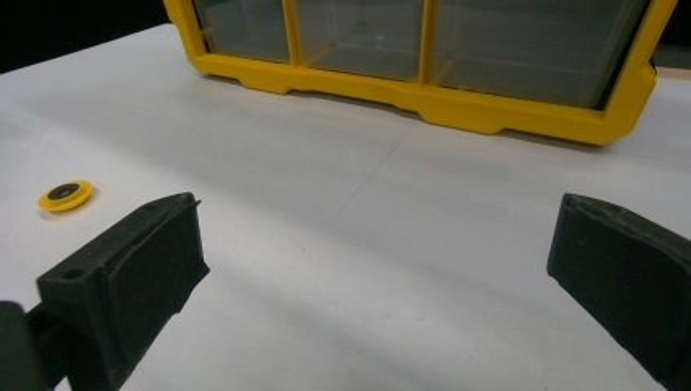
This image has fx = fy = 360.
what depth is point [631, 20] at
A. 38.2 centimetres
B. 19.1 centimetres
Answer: B. 19.1 centimetres
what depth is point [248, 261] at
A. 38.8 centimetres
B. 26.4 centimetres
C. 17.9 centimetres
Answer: C. 17.9 centimetres
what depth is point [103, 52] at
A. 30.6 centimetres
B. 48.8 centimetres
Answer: B. 48.8 centimetres
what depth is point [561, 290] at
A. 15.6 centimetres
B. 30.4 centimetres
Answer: A. 15.6 centimetres
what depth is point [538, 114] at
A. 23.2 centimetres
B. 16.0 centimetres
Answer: A. 23.2 centimetres
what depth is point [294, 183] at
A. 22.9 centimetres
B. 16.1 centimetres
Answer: A. 22.9 centimetres
